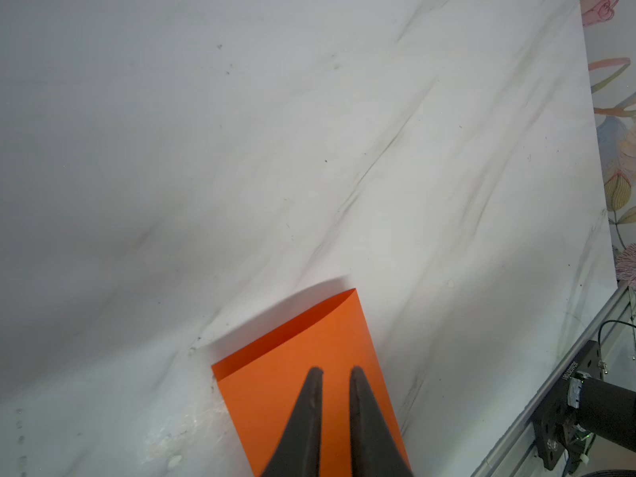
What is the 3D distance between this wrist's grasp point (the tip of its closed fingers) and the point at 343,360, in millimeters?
89

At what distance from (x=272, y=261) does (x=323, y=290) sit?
0.040 meters

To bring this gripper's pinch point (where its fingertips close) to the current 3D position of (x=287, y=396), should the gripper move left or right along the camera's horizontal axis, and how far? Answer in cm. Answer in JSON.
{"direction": "left", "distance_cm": 2.3}

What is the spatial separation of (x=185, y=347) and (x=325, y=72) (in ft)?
0.604

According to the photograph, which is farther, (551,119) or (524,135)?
(551,119)

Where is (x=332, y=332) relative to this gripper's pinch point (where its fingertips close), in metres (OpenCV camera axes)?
(0.004, 0.007, 0.078)

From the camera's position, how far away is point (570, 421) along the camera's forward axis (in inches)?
12.62

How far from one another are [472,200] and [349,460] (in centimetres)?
23.7

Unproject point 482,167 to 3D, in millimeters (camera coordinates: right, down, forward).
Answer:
(176, -70, 271)

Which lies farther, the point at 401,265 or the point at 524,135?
the point at 524,135

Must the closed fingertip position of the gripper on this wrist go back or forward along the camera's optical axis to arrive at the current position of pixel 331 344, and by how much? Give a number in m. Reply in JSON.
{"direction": "forward", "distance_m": 0.078}

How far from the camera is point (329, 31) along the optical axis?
0.620 feet

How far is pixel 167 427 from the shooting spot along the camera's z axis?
5.64 inches

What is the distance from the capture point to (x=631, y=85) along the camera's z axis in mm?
419

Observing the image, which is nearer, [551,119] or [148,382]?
[148,382]

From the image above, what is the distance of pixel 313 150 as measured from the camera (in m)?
0.182

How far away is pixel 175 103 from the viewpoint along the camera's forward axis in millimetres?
145

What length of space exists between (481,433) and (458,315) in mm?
120

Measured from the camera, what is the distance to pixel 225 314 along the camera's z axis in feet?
0.511

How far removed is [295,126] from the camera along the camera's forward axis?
0.176m

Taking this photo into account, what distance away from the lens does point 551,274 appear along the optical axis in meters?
0.338

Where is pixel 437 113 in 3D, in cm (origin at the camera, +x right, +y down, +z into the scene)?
(11.3, -10.9, 24.0)

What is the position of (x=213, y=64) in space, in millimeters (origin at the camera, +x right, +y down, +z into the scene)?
(-59, -92, 154)

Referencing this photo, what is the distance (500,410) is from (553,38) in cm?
47.5

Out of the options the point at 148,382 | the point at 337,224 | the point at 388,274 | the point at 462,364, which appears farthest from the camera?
the point at 462,364

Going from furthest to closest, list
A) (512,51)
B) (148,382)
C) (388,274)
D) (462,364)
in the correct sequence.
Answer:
1. (512,51)
2. (462,364)
3. (388,274)
4. (148,382)

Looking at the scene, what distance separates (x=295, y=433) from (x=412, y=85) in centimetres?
24.8
